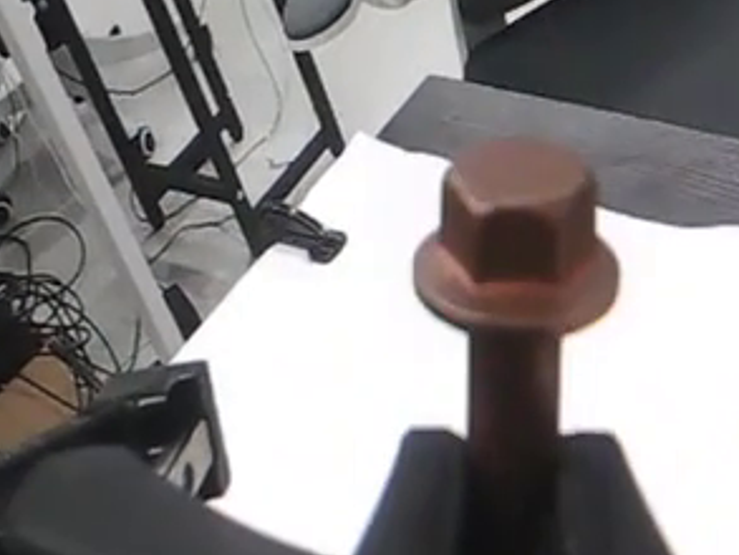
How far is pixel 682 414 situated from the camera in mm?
484

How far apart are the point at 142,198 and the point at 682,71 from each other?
1.300 m

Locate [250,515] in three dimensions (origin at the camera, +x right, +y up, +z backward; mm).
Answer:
(-48, -99, -548)

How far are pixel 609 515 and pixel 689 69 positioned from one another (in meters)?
1.059

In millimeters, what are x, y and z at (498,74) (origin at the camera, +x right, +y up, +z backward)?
(128, 204, -1242)

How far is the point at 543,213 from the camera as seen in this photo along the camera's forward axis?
0.336 ft

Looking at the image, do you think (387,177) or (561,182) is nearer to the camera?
(561,182)

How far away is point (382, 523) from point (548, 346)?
2.0cm

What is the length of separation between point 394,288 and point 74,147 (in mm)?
1239

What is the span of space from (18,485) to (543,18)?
116.0 centimetres

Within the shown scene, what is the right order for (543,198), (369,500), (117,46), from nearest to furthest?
1. (543,198)
2. (369,500)
3. (117,46)

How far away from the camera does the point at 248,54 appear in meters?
2.581

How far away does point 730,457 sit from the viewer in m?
0.461

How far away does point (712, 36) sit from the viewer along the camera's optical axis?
1.128 m

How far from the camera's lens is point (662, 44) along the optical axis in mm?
1150

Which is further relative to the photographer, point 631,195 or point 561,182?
point 631,195

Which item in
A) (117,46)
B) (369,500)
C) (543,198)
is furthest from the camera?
(117,46)

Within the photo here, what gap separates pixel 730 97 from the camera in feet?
3.465

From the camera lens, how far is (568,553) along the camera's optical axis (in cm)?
10.1

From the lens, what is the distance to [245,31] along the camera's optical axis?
2647 mm

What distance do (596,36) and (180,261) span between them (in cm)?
109.8

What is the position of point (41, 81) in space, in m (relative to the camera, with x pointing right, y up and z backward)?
(-0.439, 0.267, -1.746)
